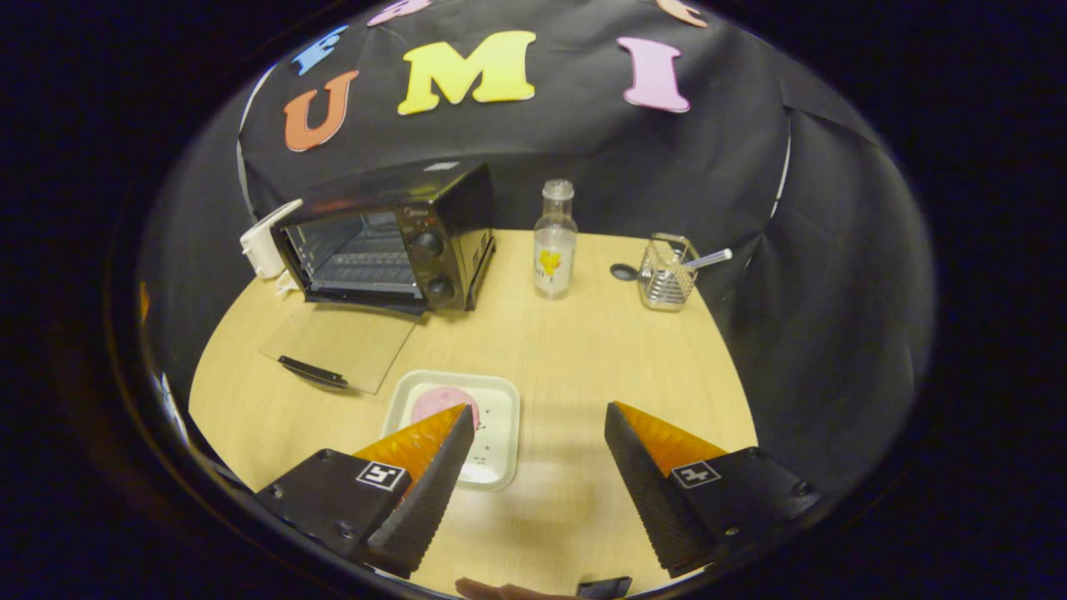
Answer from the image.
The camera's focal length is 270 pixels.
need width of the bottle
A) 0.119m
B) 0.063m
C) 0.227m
B) 0.063m
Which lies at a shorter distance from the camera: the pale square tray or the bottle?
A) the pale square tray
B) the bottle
A) the pale square tray
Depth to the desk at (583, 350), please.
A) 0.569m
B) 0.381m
B) 0.381m
